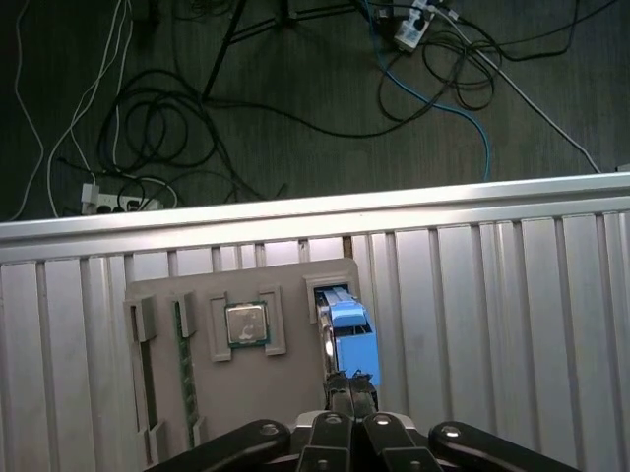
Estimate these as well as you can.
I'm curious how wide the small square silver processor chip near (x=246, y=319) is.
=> 4 cm
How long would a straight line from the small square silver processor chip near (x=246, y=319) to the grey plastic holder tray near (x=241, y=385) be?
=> 6 cm
